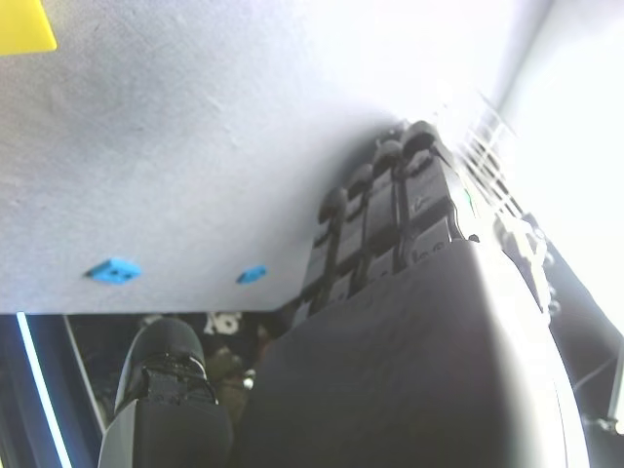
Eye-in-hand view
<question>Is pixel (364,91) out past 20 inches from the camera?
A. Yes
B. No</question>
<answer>B. No</answer>
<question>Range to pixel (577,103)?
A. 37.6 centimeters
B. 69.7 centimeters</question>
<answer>A. 37.6 centimeters</answer>
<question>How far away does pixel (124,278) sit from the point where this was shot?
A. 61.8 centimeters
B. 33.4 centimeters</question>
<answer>B. 33.4 centimeters</answer>
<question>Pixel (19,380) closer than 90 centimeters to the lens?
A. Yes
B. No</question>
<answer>A. Yes</answer>
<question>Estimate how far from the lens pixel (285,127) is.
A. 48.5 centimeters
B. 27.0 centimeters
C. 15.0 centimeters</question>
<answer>B. 27.0 centimeters</answer>
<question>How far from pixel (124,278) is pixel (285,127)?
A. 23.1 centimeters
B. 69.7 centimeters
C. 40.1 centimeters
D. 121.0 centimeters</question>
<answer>A. 23.1 centimeters</answer>
